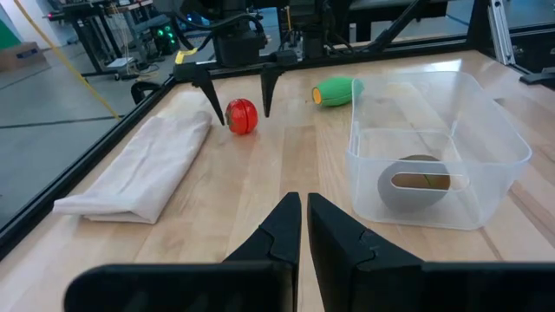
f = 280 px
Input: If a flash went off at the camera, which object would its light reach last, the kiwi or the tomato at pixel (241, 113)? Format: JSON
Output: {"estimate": "the tomato"}
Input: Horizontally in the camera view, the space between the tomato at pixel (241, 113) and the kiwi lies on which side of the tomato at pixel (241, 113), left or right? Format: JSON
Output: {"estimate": "right"}
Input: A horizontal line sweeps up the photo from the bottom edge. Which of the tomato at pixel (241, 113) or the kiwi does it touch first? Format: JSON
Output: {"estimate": "the kiwi"}
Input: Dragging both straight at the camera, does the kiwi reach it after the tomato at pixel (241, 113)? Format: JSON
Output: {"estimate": "no"}
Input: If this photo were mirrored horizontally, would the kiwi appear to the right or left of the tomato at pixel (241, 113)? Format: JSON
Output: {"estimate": "left"}
